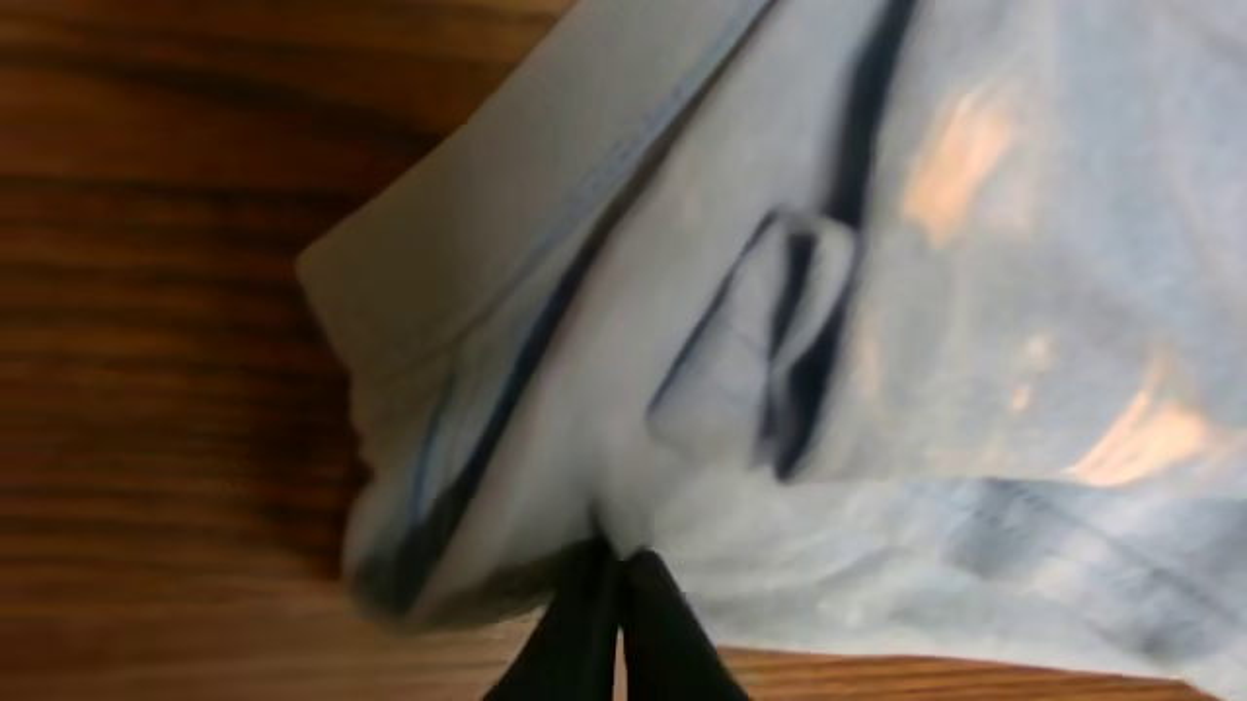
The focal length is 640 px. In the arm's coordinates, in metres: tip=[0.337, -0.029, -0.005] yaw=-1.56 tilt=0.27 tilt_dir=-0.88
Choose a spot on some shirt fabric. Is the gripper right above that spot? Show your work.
Shirt fabric: pixel (936, 293)
Where the gripper would land: (612, 554)
Error right in the picture ≈ 0.051 m
Error up in the picture ≈ 0.040 m
Picture right, in the arm's axes = (cos(yaw), sin(yaw)) = (cos(-1.56), sin(-1.56)) = (0.011, -1.000)
Picture up, in the arm's axes = (-sin(yaw), cos(yaw)) = (1.000, 0.011)
Move = error right × picture right + error up × picture up = 0.051 × (0.011, -1.000) + 0.040 × (1.000, 0.011) = (0.041, -0.051) m
New position = tip + move = (0.337, -0.029) + (0.041, -0.051) = (0.378, -0.080) m
Distance to move = √(0.041² + (-0.051)²) = 0.065 m
Lined up (within 0.02 m)? 0.065 ≥ 0.02, so no
